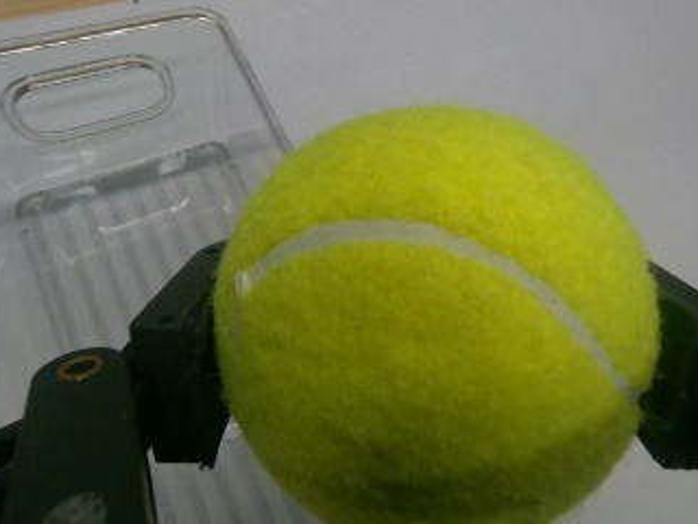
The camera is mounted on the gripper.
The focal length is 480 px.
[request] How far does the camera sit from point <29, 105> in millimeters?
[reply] 215 mm
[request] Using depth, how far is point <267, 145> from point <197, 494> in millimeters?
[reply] 159 mm
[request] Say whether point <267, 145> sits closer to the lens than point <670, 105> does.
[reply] yes
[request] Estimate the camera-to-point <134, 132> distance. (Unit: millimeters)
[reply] 229 mm
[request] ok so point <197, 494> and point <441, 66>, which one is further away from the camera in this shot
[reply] point <441, 66>
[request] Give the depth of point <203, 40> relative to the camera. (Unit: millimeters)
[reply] 199 mm
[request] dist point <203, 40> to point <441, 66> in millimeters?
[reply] 142 mm
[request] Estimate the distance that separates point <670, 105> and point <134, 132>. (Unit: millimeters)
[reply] 324 mm
